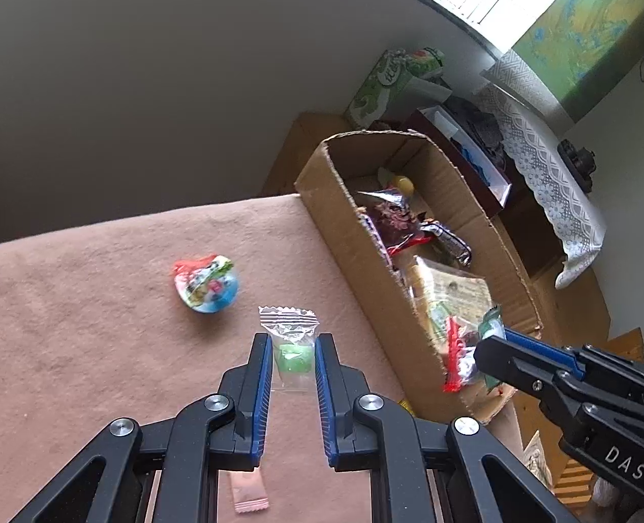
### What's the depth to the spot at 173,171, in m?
0.743 meters

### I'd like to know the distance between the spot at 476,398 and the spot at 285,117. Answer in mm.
755 millimeters

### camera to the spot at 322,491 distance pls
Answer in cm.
17.7 centimeters

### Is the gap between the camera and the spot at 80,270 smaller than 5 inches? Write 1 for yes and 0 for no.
0

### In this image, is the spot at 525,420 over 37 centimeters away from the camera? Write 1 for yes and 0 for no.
1

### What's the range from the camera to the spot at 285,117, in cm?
75.3 centimeters

